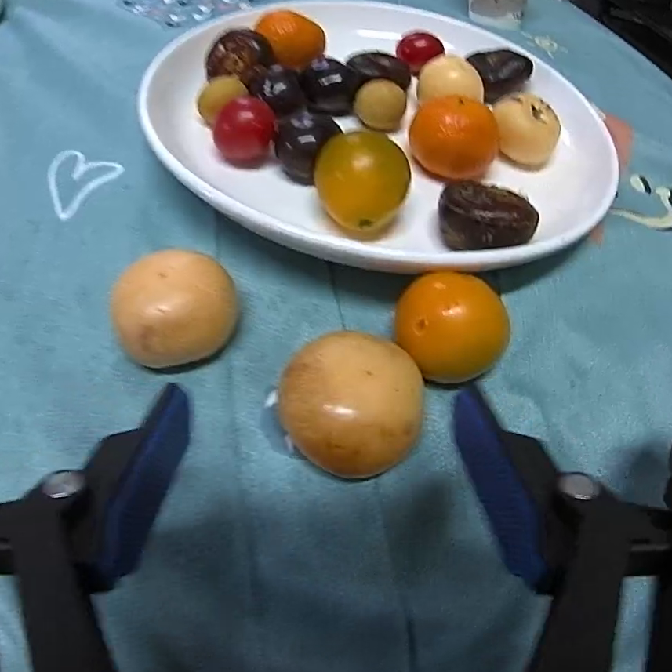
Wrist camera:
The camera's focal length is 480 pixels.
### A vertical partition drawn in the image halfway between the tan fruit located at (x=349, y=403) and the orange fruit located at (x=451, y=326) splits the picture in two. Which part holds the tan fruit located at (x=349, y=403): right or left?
left

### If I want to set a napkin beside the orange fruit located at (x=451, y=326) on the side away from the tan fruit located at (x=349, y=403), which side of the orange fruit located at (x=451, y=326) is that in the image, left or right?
right

